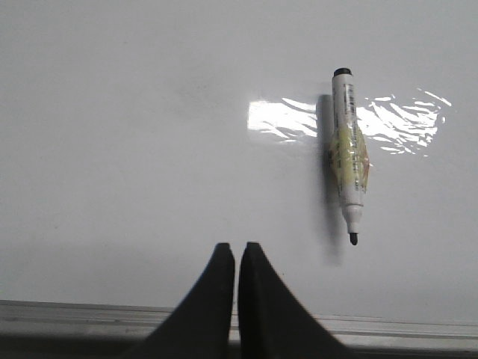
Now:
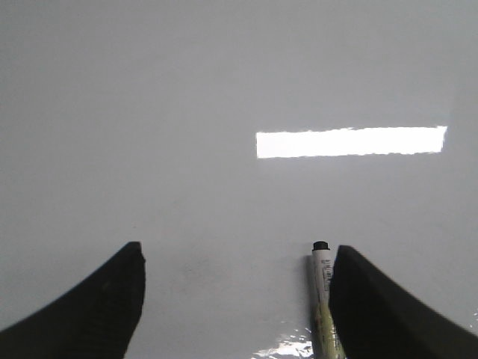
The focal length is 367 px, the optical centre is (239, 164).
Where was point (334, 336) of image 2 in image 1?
[351, 160]
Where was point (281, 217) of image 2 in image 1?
[296, 53]
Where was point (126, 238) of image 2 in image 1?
[116, 53]
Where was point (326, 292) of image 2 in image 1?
[347, 115]
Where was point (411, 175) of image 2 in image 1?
[443, 28]
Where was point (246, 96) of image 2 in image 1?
out of view
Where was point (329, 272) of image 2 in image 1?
[352, 96]
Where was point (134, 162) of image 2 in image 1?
out of view
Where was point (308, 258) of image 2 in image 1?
[323, 96]
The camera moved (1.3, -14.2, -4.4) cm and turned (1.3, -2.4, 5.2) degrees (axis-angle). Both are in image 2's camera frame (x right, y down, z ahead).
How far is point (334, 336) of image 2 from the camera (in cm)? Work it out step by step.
In image 1: (351, 160)
Lens distortion: small
Corrected for the turn = (351, 160) rotated by (-1.3, 2.4, -5.2) degrees = (368, 157)
Disparity in y = 157 - 336 = -179 px
Pixels from centre = 157 - 164 = -7 px
Depth = (focal length * move down - pixels from centre * move ahead) / disparity = (367 * (-14.2) - (-7) * (-4.4)) / (-179) = (-5211.4 - 30.8) / (-179) = -5242.2 / (-179) = 29.3 cm
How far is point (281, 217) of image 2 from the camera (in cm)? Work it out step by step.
In image 1: (296, 53)
Lens distortion: small
Corrected for the turn = (296, 53) rotated by (-1.3, 2.4, -5.2) degrees = (301, 56)
Disparity in y = 56 - 217 = -161 px
Pixels from centre = 56 - 164 = -108 px
Depth = (focal length * move down - pixels from centre * move ahead) / disparity = (367 * (-14.2) - (-108) * (-4.4)) / (-161) = (-5211.4 - 475.2) / (-161) = -5686.6 / (-161) = 35.3 cm
